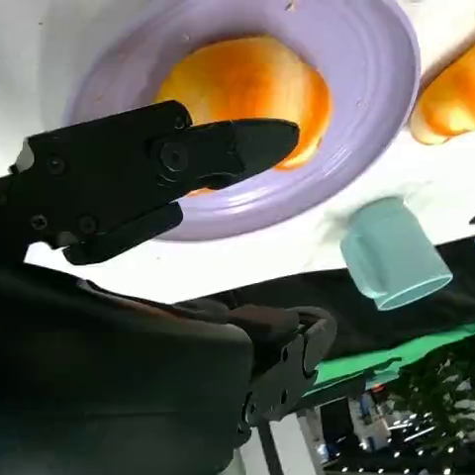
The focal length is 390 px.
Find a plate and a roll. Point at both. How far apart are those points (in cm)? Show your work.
Plate: pixel (370, 59), depth ≈ 20.5 cm
Roll: pixel (240, 94), depth ≈ 16.1 cm
Difference across the image ≈ 7.5 cm
Depth difference = 20.5 − 16.1 = 4.4 cm
Total distance = √(difference across the image² + depth difference²) = √(7.5² + 4.4²) = 8.7 cm
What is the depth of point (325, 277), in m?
0.861
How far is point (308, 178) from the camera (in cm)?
29.0
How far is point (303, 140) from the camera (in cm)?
19.1
